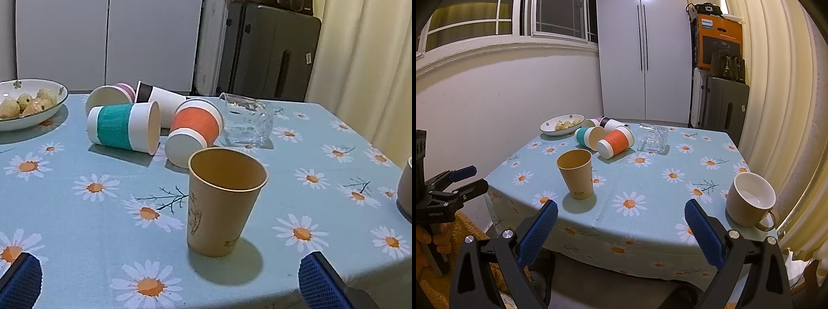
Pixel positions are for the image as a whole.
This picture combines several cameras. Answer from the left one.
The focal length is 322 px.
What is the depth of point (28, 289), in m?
0.09
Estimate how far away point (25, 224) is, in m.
0.31
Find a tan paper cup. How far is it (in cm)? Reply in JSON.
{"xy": [225, 202], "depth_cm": 25.8}
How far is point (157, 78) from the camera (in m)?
1.78
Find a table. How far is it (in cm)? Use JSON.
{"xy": [77, 235], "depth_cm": 30.7}
